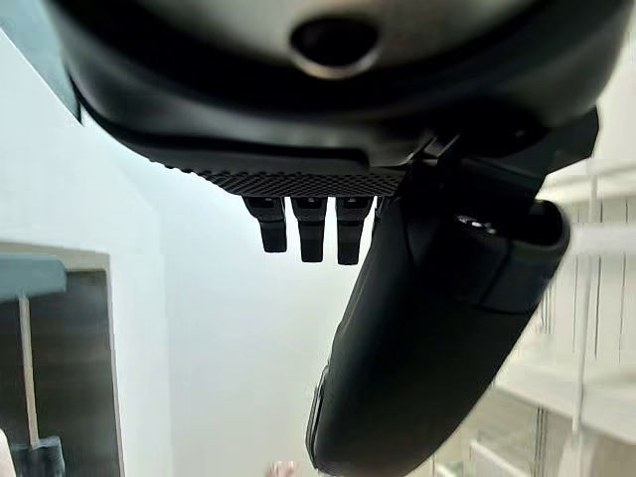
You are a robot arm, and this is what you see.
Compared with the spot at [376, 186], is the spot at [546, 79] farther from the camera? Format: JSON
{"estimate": false}
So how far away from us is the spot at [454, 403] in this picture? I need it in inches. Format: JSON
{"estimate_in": 2.8}
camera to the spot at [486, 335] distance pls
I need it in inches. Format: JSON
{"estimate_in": 2.4}
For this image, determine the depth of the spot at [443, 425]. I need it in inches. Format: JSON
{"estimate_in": 3.0}
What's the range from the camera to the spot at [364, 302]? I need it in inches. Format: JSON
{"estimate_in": 2.8}
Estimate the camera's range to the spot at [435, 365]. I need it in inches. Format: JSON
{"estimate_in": 2.6}
